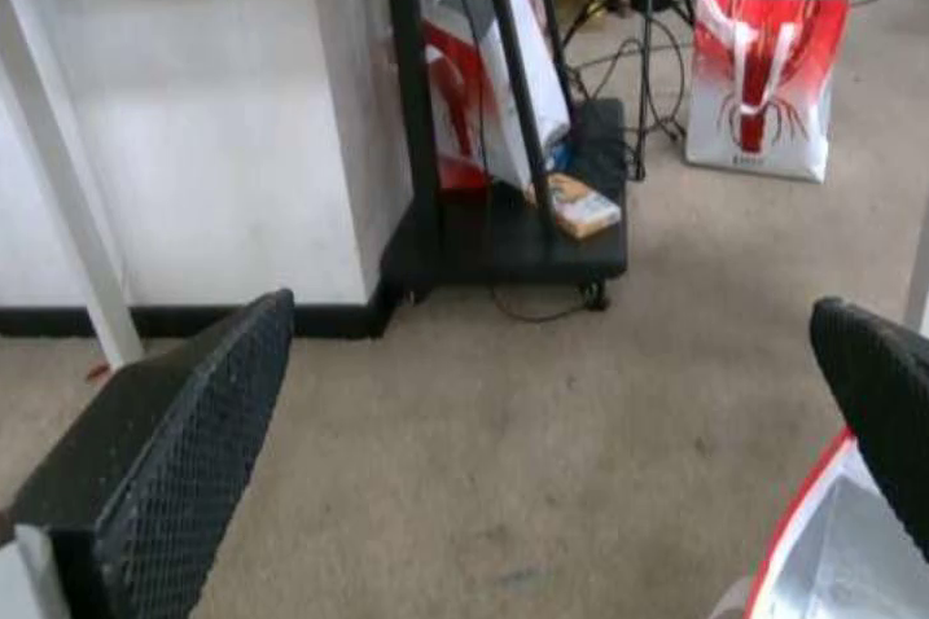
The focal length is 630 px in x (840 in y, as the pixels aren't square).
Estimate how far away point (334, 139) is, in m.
0.922
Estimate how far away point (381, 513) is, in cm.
76.3
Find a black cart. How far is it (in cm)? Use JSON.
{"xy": [495, 242], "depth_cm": 107.8}
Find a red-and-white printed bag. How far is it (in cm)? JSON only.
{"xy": [771, 75], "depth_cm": 123.8}
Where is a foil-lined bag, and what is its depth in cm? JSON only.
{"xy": [857, 604], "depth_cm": 37.2}
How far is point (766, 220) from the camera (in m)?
1.196
